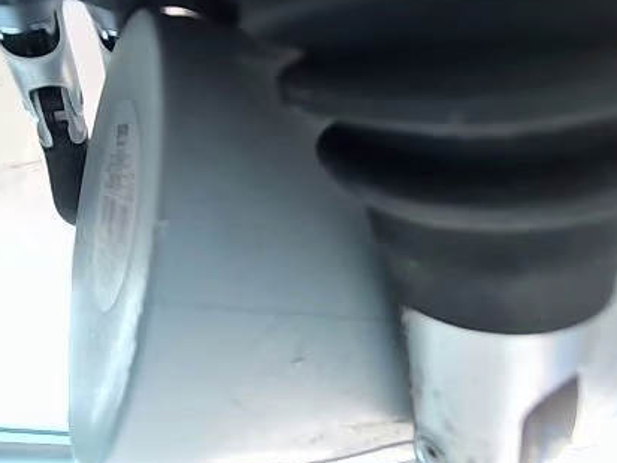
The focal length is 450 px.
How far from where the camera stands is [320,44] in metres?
0.057

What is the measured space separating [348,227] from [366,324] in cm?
1.7

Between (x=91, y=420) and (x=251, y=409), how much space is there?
0.030 m

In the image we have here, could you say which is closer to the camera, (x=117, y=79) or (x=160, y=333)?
(x=160, y=333)

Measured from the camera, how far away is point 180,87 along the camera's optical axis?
0.222 ft

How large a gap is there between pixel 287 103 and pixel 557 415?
0.065 m

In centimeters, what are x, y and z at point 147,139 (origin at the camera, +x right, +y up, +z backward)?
(-2.6, 1.5, -6.8)

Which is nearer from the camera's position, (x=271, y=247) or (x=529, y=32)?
(x=529, y=32)

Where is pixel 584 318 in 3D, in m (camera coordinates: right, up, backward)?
(0.038, -0.012, -0.069)

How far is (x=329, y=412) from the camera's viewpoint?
0.080 meters

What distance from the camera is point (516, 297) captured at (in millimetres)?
65

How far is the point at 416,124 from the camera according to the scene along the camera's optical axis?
0.055 metres

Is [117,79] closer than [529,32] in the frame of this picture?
No

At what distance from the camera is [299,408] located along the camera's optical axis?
0.077 metres

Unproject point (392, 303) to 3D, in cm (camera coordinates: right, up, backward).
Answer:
(1.4, -1.2, -8.1)

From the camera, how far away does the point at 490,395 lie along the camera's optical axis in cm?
7.2

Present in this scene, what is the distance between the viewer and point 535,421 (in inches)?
2.96

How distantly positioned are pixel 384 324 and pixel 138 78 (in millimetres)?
60

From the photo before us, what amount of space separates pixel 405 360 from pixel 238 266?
0.118 ft

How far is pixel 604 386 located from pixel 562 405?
1.02 inches

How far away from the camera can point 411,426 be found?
0.086 metres
